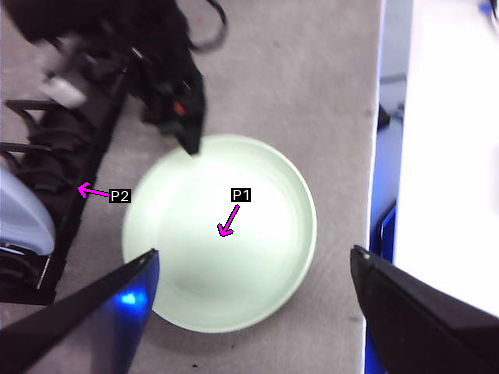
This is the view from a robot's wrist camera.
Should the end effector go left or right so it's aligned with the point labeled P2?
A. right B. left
B. left
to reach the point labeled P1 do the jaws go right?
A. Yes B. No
B. No
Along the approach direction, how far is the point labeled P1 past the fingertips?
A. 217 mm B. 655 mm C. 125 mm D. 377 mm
A. 217 mm
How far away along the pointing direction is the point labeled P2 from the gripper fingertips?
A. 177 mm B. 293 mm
B. 293 mm
